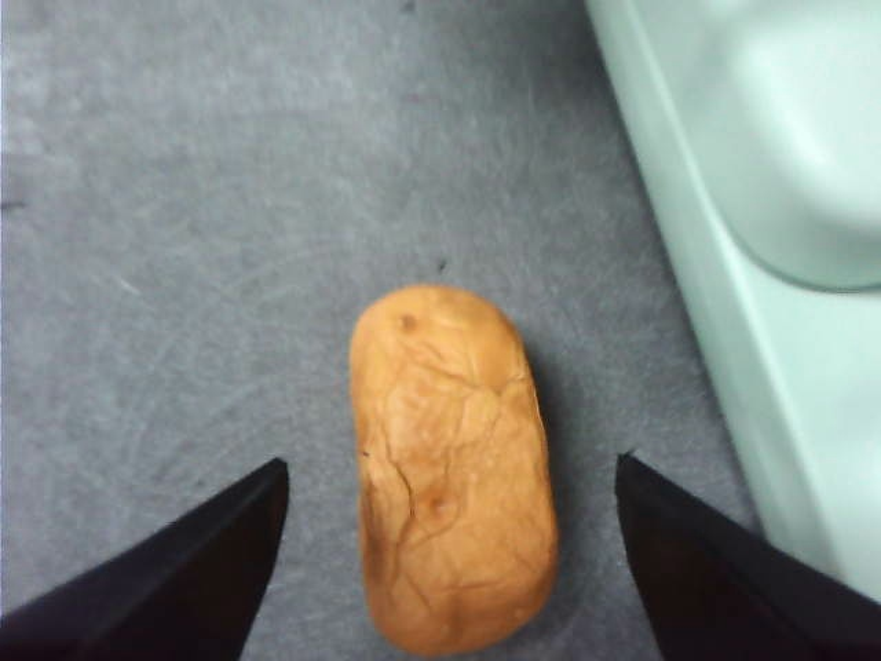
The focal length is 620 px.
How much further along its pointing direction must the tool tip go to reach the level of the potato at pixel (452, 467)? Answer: 0.7 inches.
